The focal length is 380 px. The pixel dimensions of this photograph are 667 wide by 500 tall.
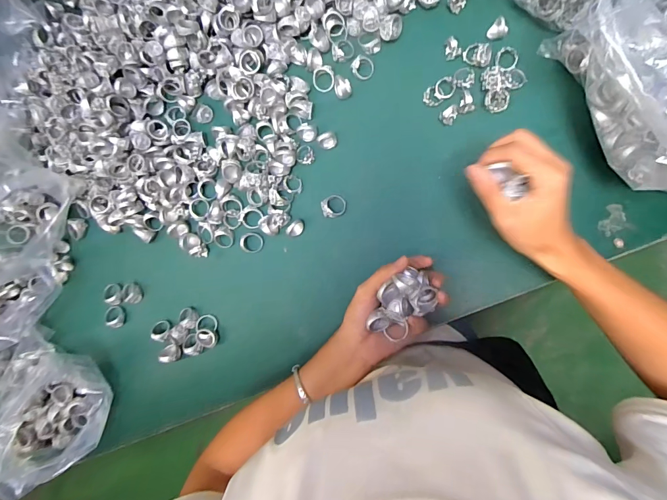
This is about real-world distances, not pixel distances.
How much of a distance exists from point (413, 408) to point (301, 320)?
0.217 meters

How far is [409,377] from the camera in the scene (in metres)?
0.302

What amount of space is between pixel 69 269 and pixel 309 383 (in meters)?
0.384

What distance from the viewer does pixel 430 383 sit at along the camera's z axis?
0.934 feet

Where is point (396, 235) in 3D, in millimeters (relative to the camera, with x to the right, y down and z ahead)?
(74, -17, 446)

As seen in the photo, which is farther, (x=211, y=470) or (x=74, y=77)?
(x=74, y=77)

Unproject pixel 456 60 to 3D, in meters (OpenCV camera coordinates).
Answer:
(0.143, -0.220, 0.438)

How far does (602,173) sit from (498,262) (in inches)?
5.44

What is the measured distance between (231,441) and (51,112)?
1.476ft

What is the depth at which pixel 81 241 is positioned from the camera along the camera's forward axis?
0.526 meters

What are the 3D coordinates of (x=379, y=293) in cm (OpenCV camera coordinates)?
(4.5, 4.2, 36.9)

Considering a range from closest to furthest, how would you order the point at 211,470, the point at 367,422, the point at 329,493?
the point at 329,493
the point at 367,422
the point at 211,470

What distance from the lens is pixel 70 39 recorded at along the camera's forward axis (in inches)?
20.31

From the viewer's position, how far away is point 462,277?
43.1cm

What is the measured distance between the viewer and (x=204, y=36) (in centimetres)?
46.5

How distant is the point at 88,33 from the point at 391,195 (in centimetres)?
46.2

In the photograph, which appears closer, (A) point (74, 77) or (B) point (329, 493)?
(B) point (329, 493)

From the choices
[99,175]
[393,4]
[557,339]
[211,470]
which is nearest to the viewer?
[211,470]

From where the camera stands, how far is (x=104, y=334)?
504 millimetres

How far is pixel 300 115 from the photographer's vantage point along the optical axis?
46.5 cm

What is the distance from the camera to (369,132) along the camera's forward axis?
18.06 inches

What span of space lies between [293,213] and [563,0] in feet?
1.173

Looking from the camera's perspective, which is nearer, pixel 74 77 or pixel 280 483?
pixel 280 483
